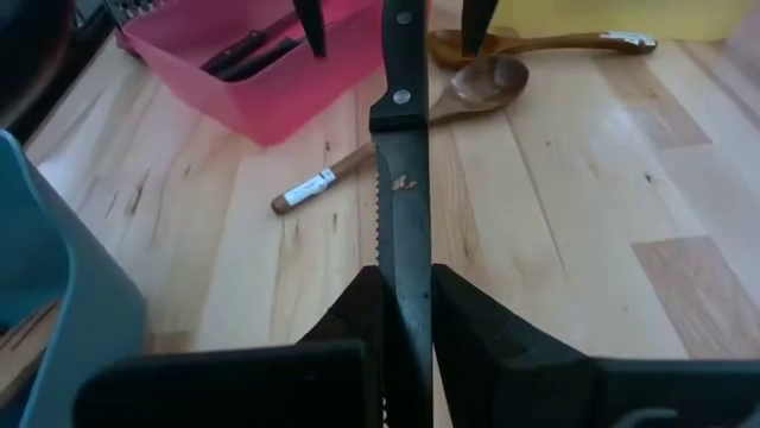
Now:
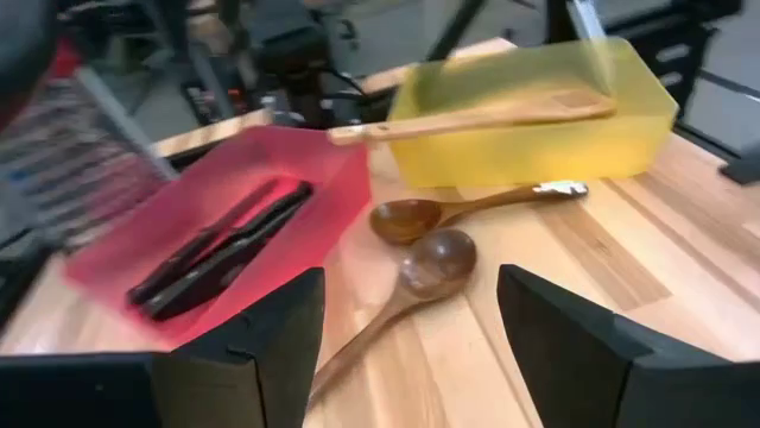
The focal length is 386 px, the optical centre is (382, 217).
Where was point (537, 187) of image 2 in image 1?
[604, 34]
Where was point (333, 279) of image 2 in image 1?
[379, 88]
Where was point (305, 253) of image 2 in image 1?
[357, 56]
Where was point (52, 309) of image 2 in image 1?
[108, 81]
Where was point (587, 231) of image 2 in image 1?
[643, 82]
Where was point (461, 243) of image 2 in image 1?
[515, 65]
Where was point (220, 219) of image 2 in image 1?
[269, 26]
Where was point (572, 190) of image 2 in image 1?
[640, 42]
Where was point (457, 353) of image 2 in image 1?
[489, 158]
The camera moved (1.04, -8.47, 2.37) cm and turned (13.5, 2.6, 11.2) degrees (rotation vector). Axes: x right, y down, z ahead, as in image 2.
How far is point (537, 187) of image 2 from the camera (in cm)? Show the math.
In image 1: (604, 34)
Lens distortion: small
Corrected for the turn = (604, 34) rotated by (-13.5, -2.6, -11.2) degrees = (537, 105)
Disparity in y = 105 - 187 = -82 px
Pixels from centre = 105 - 217 = -112 px
Depth = (focal length × move down - pixels from centre × move ahead) / disparity = (386 × (-8.47) - (-112) × 2.37) / (-82) = (-3269.42 - (-265.44)) / (-82) = -3003.98 / (-82) = 36.6 cm
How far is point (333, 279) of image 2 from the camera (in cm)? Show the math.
In image 1: (379, 88)
Lens distortion: small
Corrected for the turn = (379, 88) rotated by (-13.5, -2.6, -11.2) degrees = (347, 187)
Disparity in y = 187 - 279 = -92 px
Pixels from centre = 187 - 217 = -30 px
Depth = (focal length × move down - pixels from centre × move ahead) / disparity = (386 × (-8.47) - (-30) × 2.37) / (-92) = (-3269.42 - (-71.1)) / (-92) = -3198.32 / (-92) = 34.8 cm
